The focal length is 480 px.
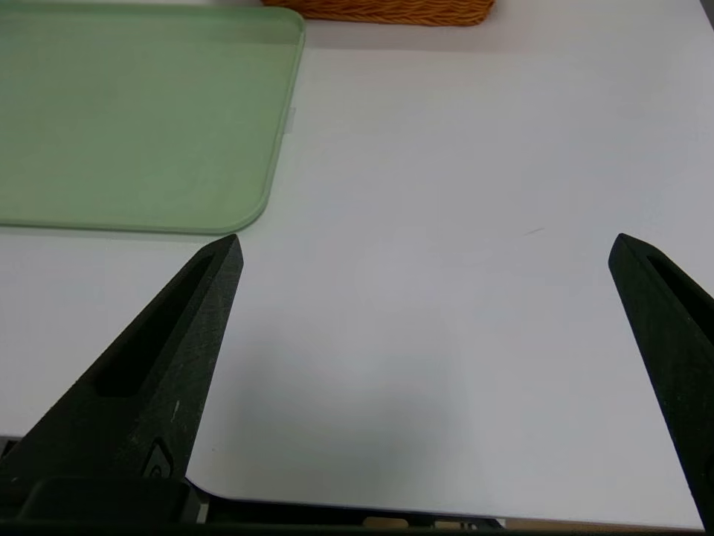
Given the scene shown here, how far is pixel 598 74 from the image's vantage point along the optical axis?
0.425 m

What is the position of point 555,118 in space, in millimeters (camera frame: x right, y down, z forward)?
(167, -126, 398)

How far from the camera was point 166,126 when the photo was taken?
410 millimetres

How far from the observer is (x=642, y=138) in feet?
1.257

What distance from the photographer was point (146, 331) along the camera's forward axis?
0.288ft

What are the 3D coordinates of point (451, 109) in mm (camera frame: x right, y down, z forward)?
(81, -135, 408)

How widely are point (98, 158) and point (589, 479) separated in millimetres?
414

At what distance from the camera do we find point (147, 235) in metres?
0.355

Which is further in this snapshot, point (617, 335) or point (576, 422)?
point (617, 335)

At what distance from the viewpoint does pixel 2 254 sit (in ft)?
1.160

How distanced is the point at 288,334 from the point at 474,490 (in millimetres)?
143

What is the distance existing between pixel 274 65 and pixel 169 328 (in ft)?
1.330

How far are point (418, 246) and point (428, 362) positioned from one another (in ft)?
0.283

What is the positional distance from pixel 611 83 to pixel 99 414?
475mm

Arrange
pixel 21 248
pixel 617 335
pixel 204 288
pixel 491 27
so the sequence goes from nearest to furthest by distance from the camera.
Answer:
pixel 204 288 < pixel 617 335 < pixel 21 248 < pixel 491 27

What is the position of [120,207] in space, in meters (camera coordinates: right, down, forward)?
(-0.176, -0.045, 0.368)

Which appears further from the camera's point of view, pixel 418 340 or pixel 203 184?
pixel 203 184

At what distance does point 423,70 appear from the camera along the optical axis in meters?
0.436

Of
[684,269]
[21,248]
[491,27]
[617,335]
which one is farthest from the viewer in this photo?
[491,27]

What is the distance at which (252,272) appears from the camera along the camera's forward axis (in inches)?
13.22

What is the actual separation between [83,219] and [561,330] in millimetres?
346

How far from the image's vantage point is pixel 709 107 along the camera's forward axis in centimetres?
39.8
